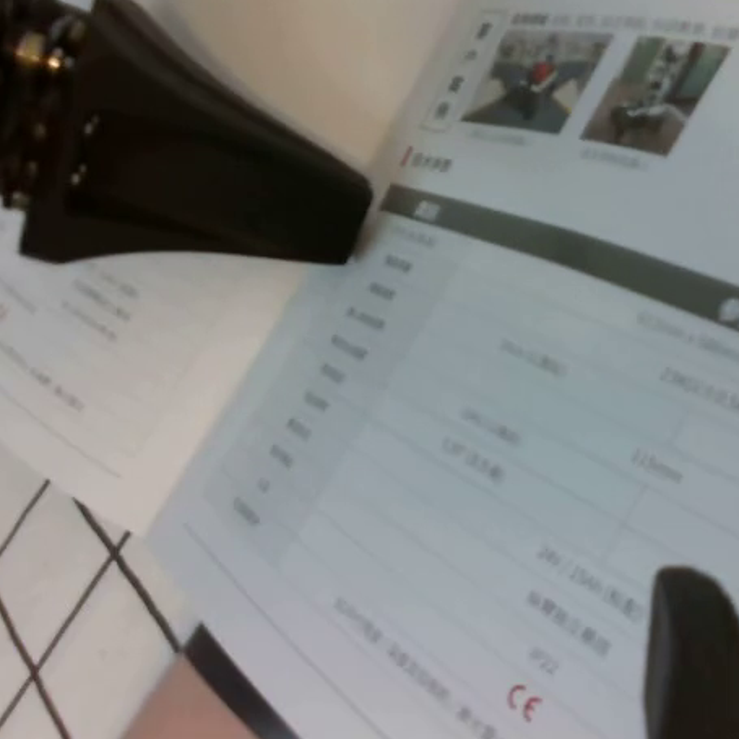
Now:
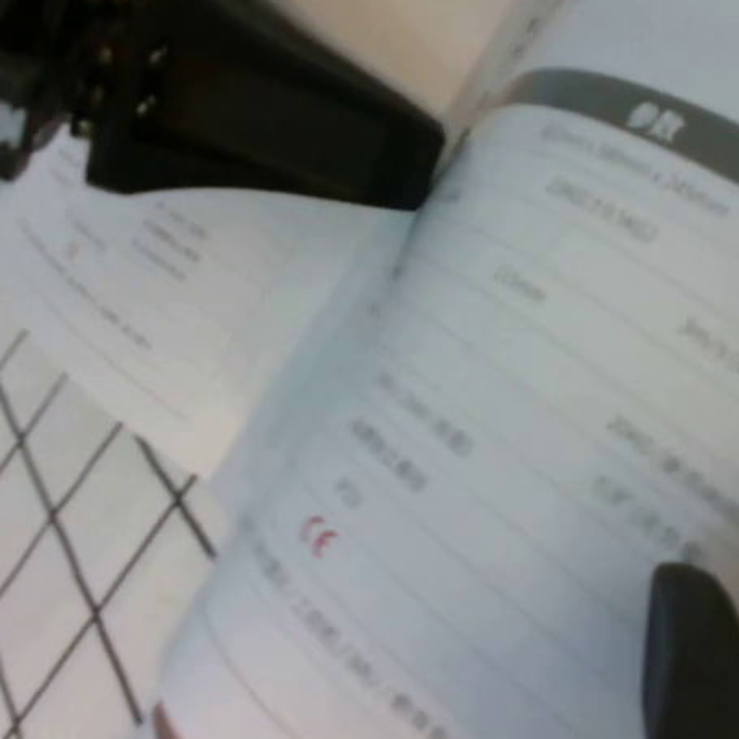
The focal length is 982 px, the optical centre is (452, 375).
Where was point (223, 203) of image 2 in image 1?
[150, 261]
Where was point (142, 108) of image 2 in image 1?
[75, 178]
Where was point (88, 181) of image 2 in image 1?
[22, 251]
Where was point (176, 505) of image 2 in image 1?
[113, 559]
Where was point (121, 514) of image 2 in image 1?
[55, 569]
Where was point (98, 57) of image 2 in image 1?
[32, 133]
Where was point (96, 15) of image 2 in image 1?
[30, 90]
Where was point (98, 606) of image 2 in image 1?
[36, 665]
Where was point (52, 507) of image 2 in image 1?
out of view
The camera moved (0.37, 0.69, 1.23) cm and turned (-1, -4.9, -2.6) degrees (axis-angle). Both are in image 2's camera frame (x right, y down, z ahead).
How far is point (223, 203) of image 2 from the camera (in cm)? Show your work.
Same point in image 1: (150, 261)
Lens distortion: small
Without the rotation = (150, 261) rotated by (1, 4.9, 2.6) degrees = (245, 235)
Disparity in y = 235 - 203 = 32 px
Pixels from centre = 235 - 375 = -140 px
Depth = (focal length · move down - pixels from centre · move ahead) / disparity = (982 · 0.69 - (-140) · 1.23) / 32 = (677.58 - (-172.2)) / 32 = 849.78 / 32 = 26.6 cm
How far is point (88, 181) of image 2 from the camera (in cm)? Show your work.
Same point in image 1: (22, 251)
Lens distortion: small
Without the rotation = (22, 251) rotated by (1, 4.9, 2.6) degrees = (124, 221)
Disparity in y = 221 - 181 = 40 px
Pixels from centre = 221 - 375 = -154 px
Depth = (focal length · move down - pixels from centre · move ahead) / disparity = (982 · 0.69 - (-154) · 1.23) / 40 = (677.58 - (-189.42)) / 40 = 867 / 40 = 21.7 cm
